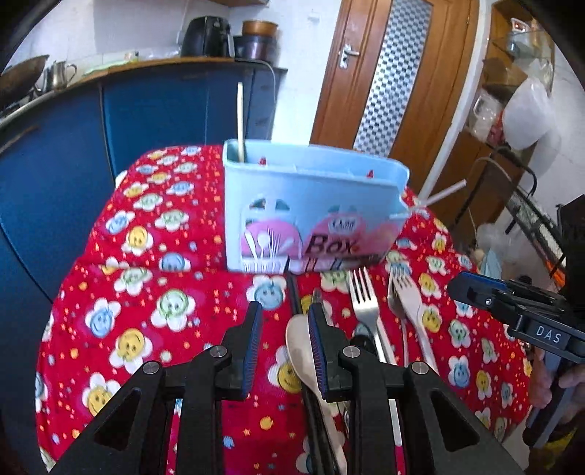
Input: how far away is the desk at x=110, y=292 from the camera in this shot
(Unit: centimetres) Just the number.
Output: 16
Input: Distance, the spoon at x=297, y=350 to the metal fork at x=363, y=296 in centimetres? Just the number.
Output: 9
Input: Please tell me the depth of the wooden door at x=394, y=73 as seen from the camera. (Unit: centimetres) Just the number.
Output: 96
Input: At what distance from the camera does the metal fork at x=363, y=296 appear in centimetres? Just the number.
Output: 21
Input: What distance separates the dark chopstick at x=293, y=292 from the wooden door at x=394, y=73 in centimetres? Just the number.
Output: 151
